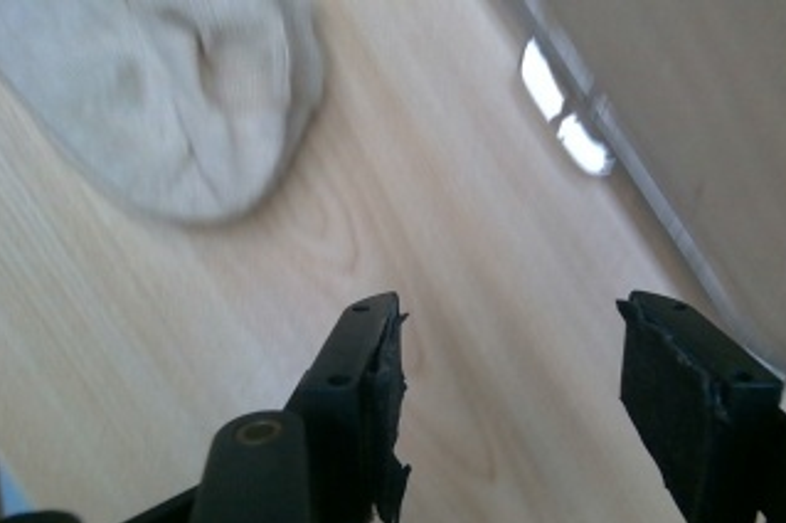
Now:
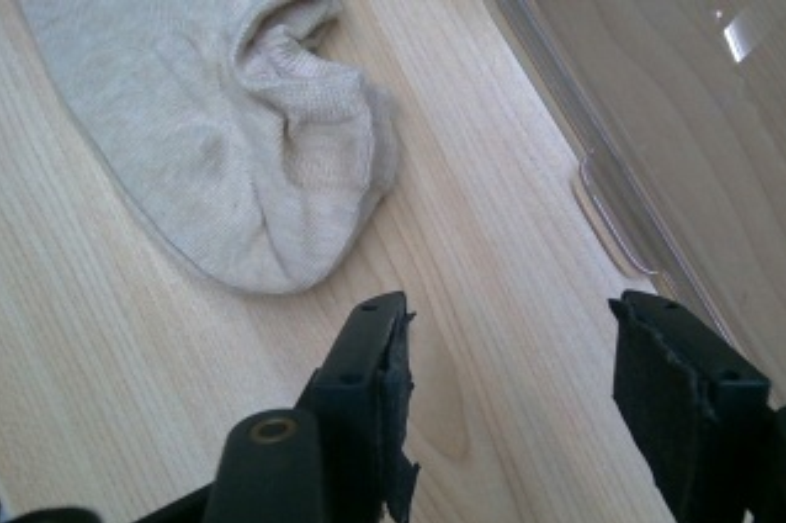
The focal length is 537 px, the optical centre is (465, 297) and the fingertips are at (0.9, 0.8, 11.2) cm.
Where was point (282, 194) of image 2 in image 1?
[205, 117]
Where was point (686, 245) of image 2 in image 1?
[635, 138]
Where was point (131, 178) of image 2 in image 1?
[51, 112]
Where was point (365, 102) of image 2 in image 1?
[279, 9]
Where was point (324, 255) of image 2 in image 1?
[256, 178]
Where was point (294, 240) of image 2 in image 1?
[224, 164]
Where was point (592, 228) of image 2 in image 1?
[534, 129]
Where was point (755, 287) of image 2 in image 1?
[710, 179]
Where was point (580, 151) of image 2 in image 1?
[517, 43]
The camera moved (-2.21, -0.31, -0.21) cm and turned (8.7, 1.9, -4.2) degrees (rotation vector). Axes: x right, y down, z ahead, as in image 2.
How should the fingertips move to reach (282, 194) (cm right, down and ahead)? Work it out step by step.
Match in image 1: (205, 117)
Lens distortion: small
Corrected for the turn = (205, 117) rotated by (-8.7, -1.9, 4.2) degrees = (205, 183)
Disparity in x = 205 − 282 = -77 px
Pixels from centre = 205 − 465 = -260 px
Depth = (focal length × move right − pixels from centre × move ahead) ÷ disparity = (537 × (-2.21) − (-260) × (-0.21)) ÷ (-77) = (-1186.77 − 54.6) ÷ (-77) = -1241.37 ÷ (-77) = 16.1 cm
Right of the camera = (x − centre x) × depth ÷ focal length = (282 − 465) × 16.1 ÷ 537 = -5.5 cm
Down from the camera = (y − centre y) × depth ÷ focal length = (194 − 297) × 16.1 ÷ 537 = -3.1 cm
Offset = (right, down, depth) − fingertips = (-5.5, -3.1, 16.1) − (0.9, 0.8, 11.2) = (-6.4, -3.9, 4.9) cm
Between the fingers? no
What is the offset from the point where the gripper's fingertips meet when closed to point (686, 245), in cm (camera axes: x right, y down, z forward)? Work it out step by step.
Match in image 1: (635, 138)
Lens distortion: small
Corrected for the turn = (635, 138) rotated by (-8.7, -1.9, 4.2) degrees = (619, 236)
Disparity in x = 619 − 686 = -67 px
Pixels from centre = 619 − 465 = 154 px
Depth = (focal length × move right − pixels from centre × move ahead) ÷ disparity = (537 × (-2.21) − 154 × (-0.21)) ÷ (-67) = (-1186.77 − (-32.34)) ÷ (-67) = -1154.43 ÷ (-67) = 17.2 cm
Right of the camera = (x − centre x) × depth ÷ focal length = (686 − 465) × 17.2 ÷ 537 = 7.1 cm
Down from the camera = (y − centre y) × depth ÷ focal length = (245 − 297) × 17.2 ÷ 537 = -1.7 cm
Offset = (right, down, depth) − fingertips = (7.1, -1.7, 17.2) − (0.9, 0.8, 11.2) = (6.2, -2.5, 6.0) cm
Between the fingers? no
